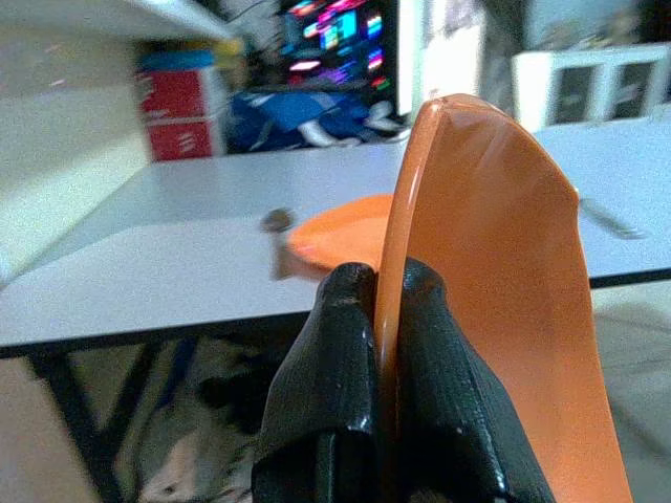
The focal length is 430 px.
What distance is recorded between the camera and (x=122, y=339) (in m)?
0.378

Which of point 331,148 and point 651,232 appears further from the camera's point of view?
point 331,148

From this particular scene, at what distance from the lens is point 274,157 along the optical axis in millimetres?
943

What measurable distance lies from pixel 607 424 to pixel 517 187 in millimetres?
111

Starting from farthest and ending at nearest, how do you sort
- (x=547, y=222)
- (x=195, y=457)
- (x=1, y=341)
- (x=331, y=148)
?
(x=331, y=148)
(x=195, y=457)
(x=1, y=341)
(x=547, y=222)

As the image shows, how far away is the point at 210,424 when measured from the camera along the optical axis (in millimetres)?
826

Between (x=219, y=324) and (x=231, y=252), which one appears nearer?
(x=219, y=324)

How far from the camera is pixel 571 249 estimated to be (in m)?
0.177

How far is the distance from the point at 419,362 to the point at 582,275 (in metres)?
0.151

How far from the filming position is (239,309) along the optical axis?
400 mm

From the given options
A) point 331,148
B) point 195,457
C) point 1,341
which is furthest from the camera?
point 331,148

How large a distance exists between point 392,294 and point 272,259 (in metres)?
0.425

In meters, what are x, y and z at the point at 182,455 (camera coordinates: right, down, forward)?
(-0.281, 0.368, 0.764)

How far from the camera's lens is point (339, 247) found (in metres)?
0.480

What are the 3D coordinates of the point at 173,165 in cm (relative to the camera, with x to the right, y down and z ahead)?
(-37.1, -19.0, 95.4)

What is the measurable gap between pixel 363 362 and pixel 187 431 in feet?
2.845

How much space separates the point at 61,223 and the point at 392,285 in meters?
0.668

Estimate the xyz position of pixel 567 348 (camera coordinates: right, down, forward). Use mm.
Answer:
(99, 42, 184)

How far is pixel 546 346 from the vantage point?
183mm

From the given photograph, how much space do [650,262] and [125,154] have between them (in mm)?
886

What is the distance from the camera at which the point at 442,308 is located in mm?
73

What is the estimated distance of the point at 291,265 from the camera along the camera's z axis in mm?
471

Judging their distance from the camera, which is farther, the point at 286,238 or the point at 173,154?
the point at 173,154
